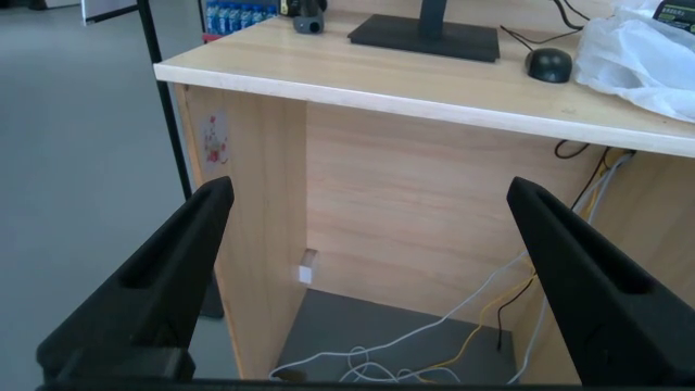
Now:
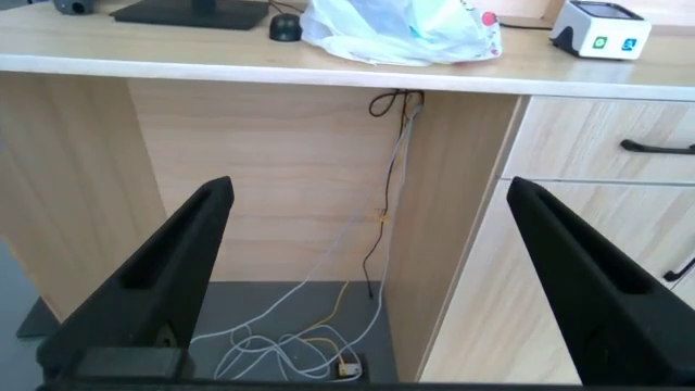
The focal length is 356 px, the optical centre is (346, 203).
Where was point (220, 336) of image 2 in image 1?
[342, 357]
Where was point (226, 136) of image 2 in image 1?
[388, 158]
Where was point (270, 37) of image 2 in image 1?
[531, 75]
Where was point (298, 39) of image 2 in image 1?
[566, 81]
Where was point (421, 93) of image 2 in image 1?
hidden
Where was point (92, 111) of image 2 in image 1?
[281, 123]
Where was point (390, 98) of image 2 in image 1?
hidden
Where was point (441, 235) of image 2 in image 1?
hidden
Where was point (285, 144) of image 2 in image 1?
[447, 174]
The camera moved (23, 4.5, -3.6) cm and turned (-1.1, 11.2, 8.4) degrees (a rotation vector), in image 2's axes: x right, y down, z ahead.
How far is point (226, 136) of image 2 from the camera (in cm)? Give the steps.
In image 1: (388, 158)
Lens distortion: small
Corrected for the turn = (388, 158) rotated by (1.1, -11.2, -8.4) degrees = (311, 151)
Parallax in x = 311 - 226 = 85 px
Pixels from centre = 311 - 346 = -35 px
Depth = (focal length * move right - pixels from centre * move ahead) / parallax = (356 * 23 - (-35) * (-3.6)) / 85 = (8188 - 126) / 85 = 8062 / 85 = 94.8 cm
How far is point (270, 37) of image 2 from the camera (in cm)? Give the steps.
In image 1: (531, 75)
Lens distortion: small
Corrected for the turn = (531, 75) rotated by (1.1, -11.2, -8.4) degrees = (432, 57)
Parallax in x = 432 - 270 = 162 px
Pixels from centre = 432 - 346 = 86 px
Depth = (focal length * move right - pixels from centre * move ahead) / parallax = (356 * 23 - 86 * (-3.6)) / 162 = (8188 - (-309.6)) / 162 = 8497.6 / 162 = 52.5 cm
